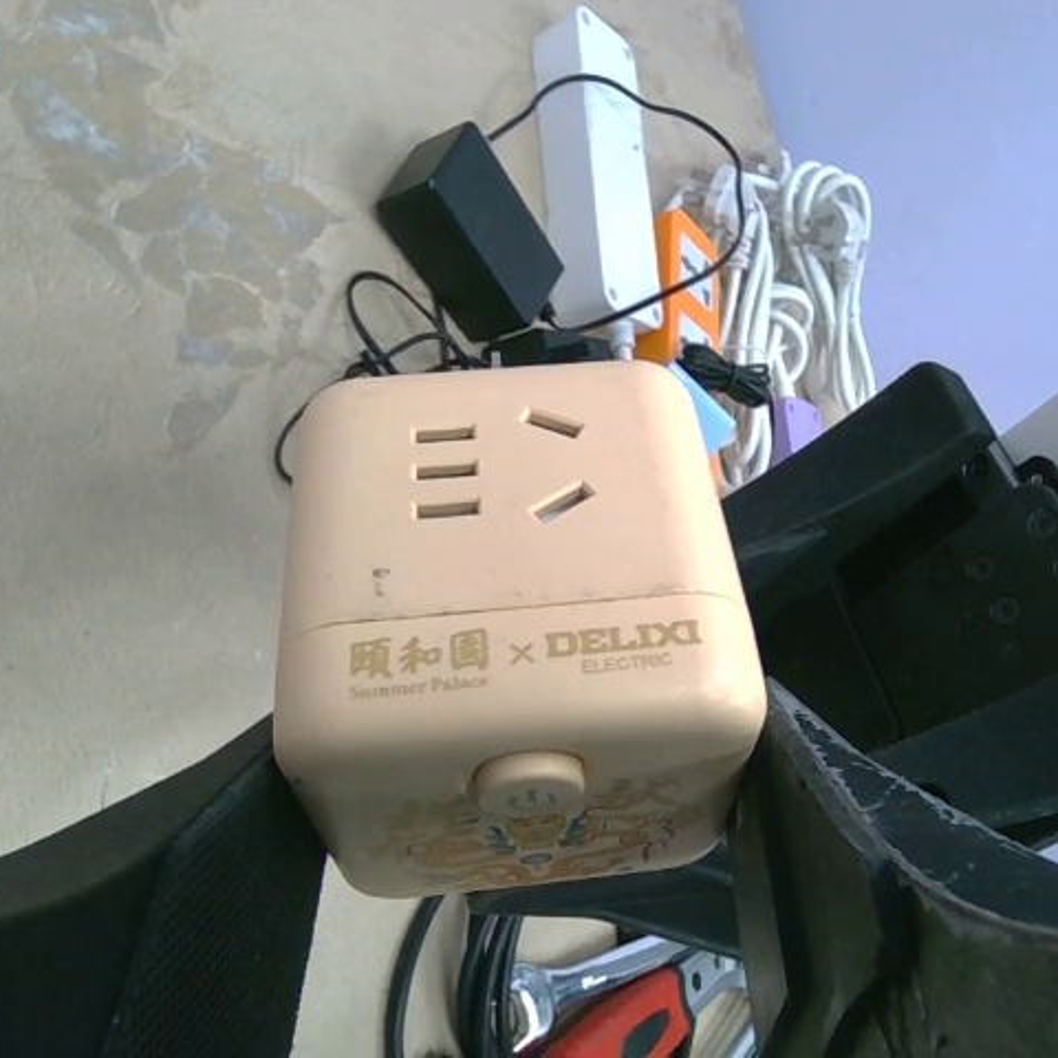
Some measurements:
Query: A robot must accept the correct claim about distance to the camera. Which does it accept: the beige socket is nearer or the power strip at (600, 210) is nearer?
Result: the beige socket is nearer
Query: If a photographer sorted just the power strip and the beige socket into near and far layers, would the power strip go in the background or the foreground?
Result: the background
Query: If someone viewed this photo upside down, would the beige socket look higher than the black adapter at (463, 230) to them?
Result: yes
